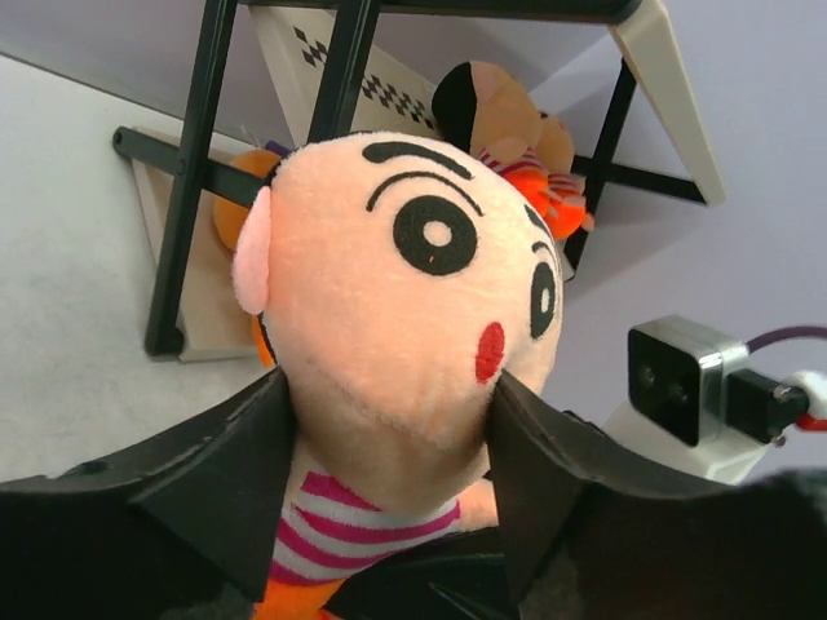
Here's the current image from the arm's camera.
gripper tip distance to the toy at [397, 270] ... 43 millimeters.
